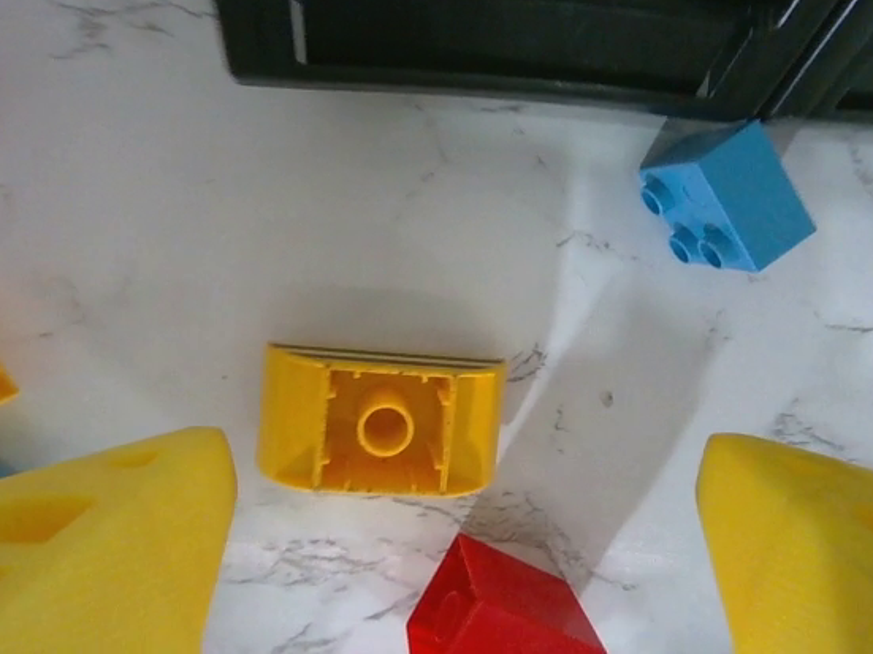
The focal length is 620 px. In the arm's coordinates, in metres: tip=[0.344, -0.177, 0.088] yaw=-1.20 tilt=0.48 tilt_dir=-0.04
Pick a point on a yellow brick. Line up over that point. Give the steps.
Yellow brick: pixel (355, 423)
Spot straight below the gripper: (419, 372)
Offset right in the image ≈ -0.015 m
Offset up in the image ≈ -0.012 m
Image right, in the arm's axes = (cos(yaw), sin(yaw)) = (cos(-1.20), sin(-1.20)) = (0.362, -0.932)
Image up, in the arm's axes = (-sin(yaw), cos(yaw)) = (0.932, 0.362)
Move = offset right × image right + offset up × image up = -0.015 × (0.362, -0.932) + (-0.012) × (0.932, 0.362) = (-0.017, 0.010) m
New position = tip + move = (0.344, -0.177) + (-0.017, 0.010) = (0.327, -0.167) m
Length of the move = √((-0.017)² + 0.010²) = 0.01972 m
Lined up already (within 0.02 m)? 0.01972 < 0.02, so yes
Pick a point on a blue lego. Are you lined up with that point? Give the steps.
Blue lego: pixel (721, 190)
Spot straight below the gripper: (419, 372)
Offset right in the image ≈ 0.069 m
Offset up in the image ≈ 0.045 m
Image right, in the arm's axes = (cos(yaw), sin(yaw)) = (cos(-1.20), sin(-1.20)) = (0.362, -0.932)
Image up, in the arm's axes = (-sin(yaw), cos(yaw)) = (0.932, 0.362)
Move = offset right × image right + offset up × image up = 0.069 × (0.362, -0.932) + 0.045 × (0.932, 0.362) = (0.067, -0.048) m
New position = tip + move = (0.344, -0.177) + (0.067, -0.048) = (0.411, -0.225) m
Length of the move = √(0.067² + (-0.048)²) = 0.082 m
Lined up (within 0.02 m)? 0.082 ≥ 0.02, so no
